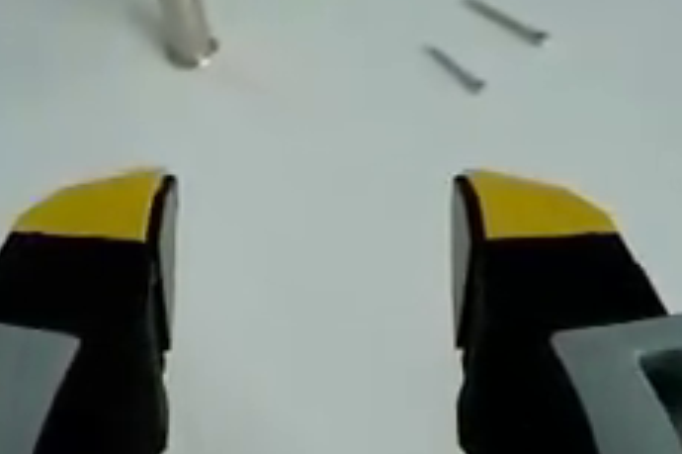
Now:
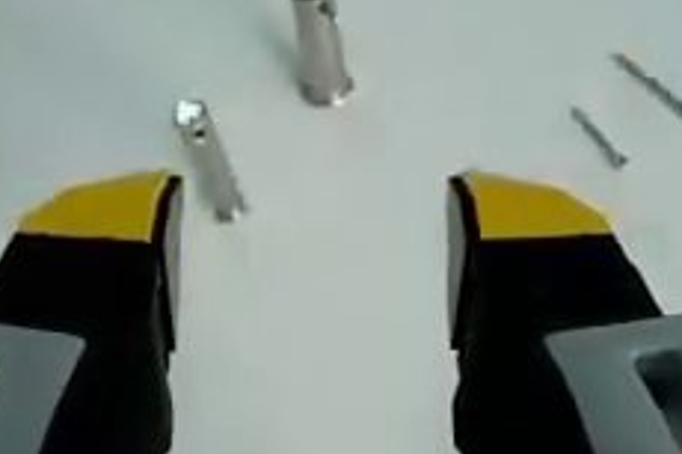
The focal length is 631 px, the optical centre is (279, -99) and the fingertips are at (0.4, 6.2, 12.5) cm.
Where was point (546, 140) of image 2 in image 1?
[404, 76]
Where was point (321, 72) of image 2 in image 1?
[186, 37]
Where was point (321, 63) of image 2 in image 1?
[186, 29]
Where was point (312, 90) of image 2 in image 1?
[178, 54]
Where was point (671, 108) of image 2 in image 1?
[523, 38]
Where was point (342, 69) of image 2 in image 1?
[206, 33]
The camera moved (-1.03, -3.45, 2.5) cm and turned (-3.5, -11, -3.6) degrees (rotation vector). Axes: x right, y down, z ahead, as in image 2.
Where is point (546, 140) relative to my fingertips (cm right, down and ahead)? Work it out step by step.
Match in image 1: (404, 76)
Lens distortion: too large to triangulate
Depth by eye ≈ 24.2 cm
Right of the camera ≈ 11.6 cm
Down from the camera ≈ 10.3 cm
From the fingertips = (right, down, depth) − fingertips = (11.6, 10.3, 24.2) − (0.4, 6.2, 12.5) = (11.2, 4.1, 11.7) cm
If I closed now, would that point be between the fingertips? no
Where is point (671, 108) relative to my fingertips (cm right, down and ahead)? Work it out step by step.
Match in image 1: (523, 38)
Lens distortion: too large to triangulate
Depth by eye ≈ 23.8 cm
Right of the camera ≈ 18.0 cm
Down from the camera ≈ 9.5 cm
From the fingertips = (right, down, depth) − fingertips = (18.0, 9.5, 23.8) − (0.4, 6.2, 12.5) = (17.6, 3.3, 11.3) cm
If I closed now, would that point be between the fingertips? no
